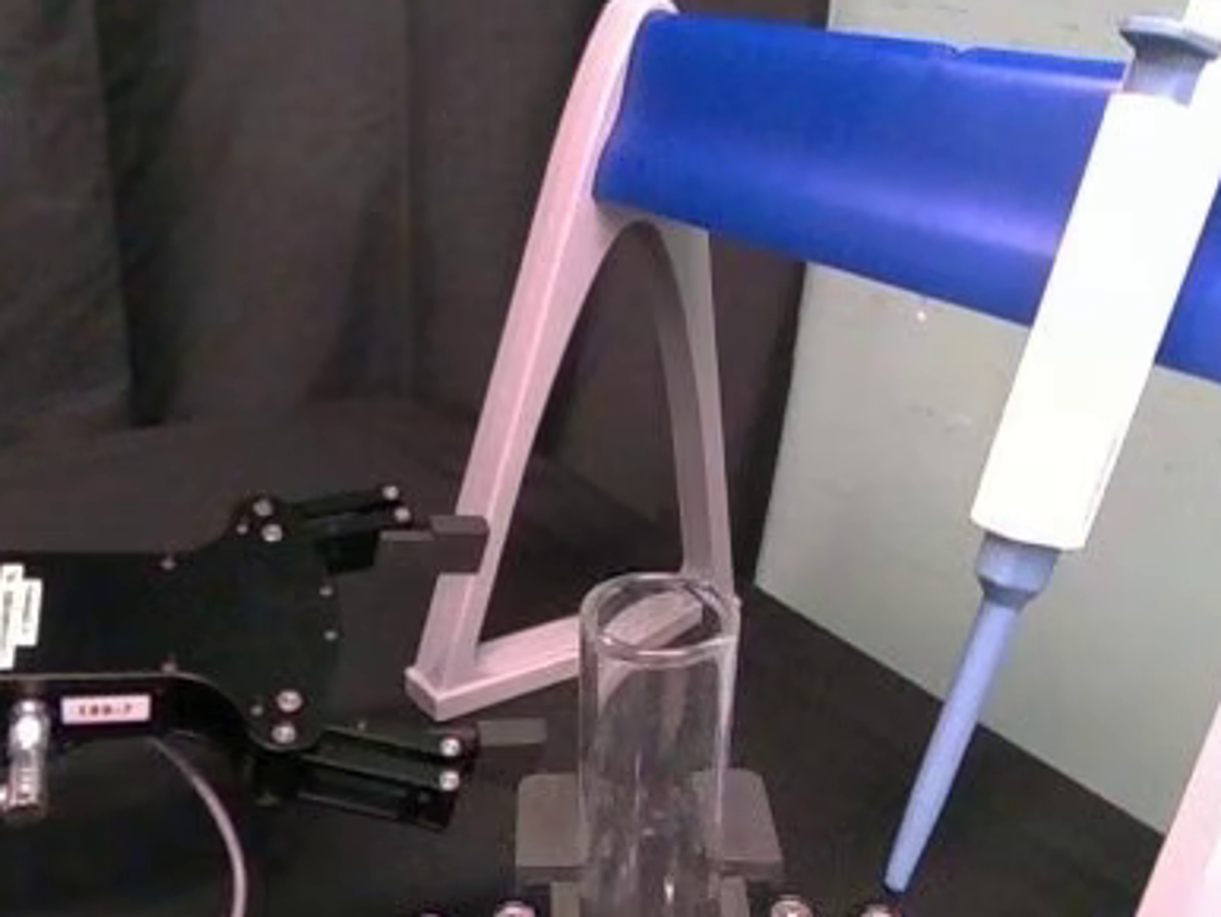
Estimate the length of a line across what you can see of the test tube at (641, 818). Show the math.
Real size ~ 1.5 cm
Edges: (583, 818), (719, 818)
Apparent size = 719 - 583 = 136 px
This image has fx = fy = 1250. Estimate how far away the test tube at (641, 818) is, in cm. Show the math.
Distance from the camera = focal length * real size / apparent size = 1250 * 1.5 / 136 = 13.8 cm
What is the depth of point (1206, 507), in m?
0.730
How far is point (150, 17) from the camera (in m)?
0.682
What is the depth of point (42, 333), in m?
0.699
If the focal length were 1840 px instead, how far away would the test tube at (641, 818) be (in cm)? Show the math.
Distance from the camera = focal length * real size / apparent size = 1840 * 1.5 / 136 = 20.3 cm
